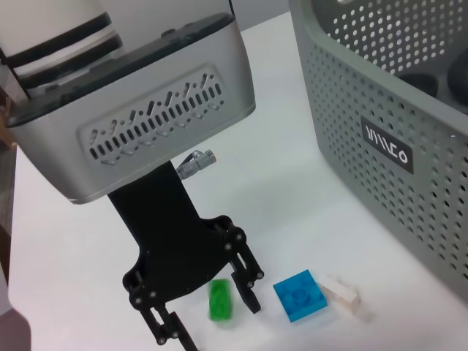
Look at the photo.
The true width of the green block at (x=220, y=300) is 2 cm.
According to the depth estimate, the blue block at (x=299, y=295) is 34 cm from the camera.
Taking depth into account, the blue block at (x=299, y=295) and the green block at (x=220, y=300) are 6 cm apart.
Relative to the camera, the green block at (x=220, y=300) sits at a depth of 35 cm.
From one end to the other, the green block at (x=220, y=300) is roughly 3 cm.
